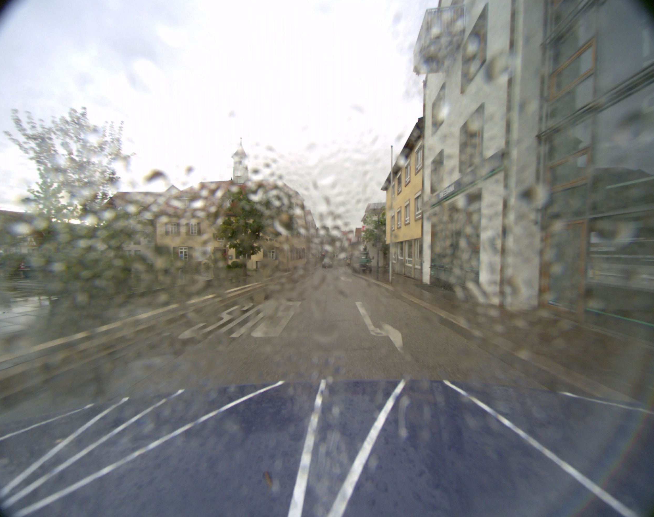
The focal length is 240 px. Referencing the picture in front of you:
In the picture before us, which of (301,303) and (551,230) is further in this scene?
(301,303)

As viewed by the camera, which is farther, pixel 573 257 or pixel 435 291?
pixel 435 291

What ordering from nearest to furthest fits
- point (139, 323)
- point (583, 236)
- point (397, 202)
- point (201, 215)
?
1. point (583, 236)
2. point (139, 323)
3. point (397, 202)
4. point (201, 215)

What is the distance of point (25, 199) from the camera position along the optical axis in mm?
15085

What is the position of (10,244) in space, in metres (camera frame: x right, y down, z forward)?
(-37.15, -1.69, 27.52)

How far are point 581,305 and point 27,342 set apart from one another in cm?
1120

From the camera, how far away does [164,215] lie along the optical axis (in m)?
29.0

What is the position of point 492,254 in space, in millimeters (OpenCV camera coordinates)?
(5014, -125, 7265)

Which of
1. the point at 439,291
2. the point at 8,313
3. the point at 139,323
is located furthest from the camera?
the point at 439,291

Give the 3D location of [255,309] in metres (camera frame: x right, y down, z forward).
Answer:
(-2.49, 1.78, 8.24)

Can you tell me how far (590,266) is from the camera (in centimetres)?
506

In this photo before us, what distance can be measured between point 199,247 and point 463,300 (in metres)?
29.2

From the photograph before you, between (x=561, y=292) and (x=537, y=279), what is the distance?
685 mm

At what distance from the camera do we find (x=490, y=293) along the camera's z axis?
7382 mm

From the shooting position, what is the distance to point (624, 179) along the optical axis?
14.8 feet

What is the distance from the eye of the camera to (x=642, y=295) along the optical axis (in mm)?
4065

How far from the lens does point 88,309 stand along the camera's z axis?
7.02 m

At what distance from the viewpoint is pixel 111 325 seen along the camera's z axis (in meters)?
5.66

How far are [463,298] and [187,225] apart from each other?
100 feet

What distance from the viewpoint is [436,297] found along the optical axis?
9651 millimetres

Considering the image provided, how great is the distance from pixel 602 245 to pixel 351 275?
17.3 meters

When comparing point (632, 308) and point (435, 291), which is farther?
point (435, 291)

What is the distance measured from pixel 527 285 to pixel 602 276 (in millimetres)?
1648
